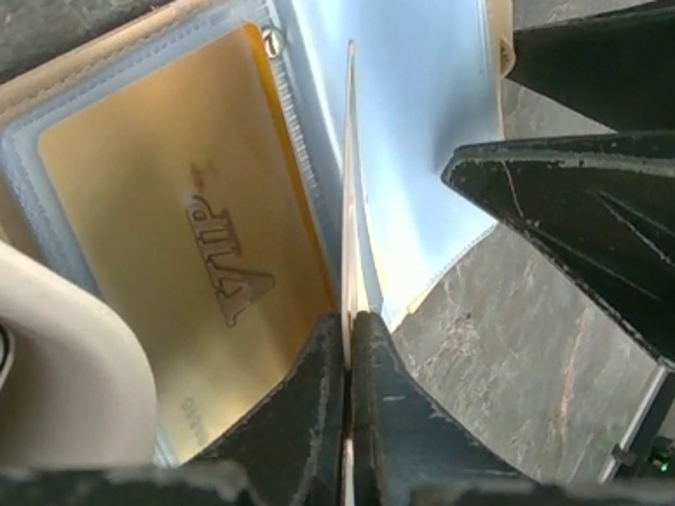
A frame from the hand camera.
**Give the depth of the gold card at (351, 164) relative to the camera.
[A] 103 mm
[B] 168 mm**
B

**The point at (524, 437) or the point at (593, 252): which one is farther away from the camera?
[A] the point at (524, 437)
[B] the point at (593, 252)**
A

**Which one is farther, camera-wise: the point at (445, 224) or the point at (639, 229)?
[A] the point at (639, 229)
[B] the point at (445, 224)**
B

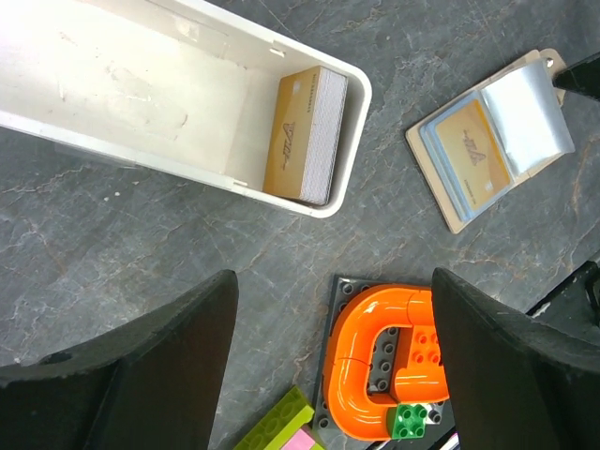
**Give the depth of the pale glossy leaf at (525, 112) relative to the camera.
[A] 709 mm
[B] 1420 mm
[C] 354 mm**
C

**The point at (58, 54) or the point at (150, 422): which one is farther away from the camera?
[A] the point at (58, 54)
[B] the point at (150, 422)**
A

**Which one is farther, camera-wise: the point at (406, 152) or the point at (169, 321)?
[A] the point at (169, 321)
[B] the point at (406, 152)**
B

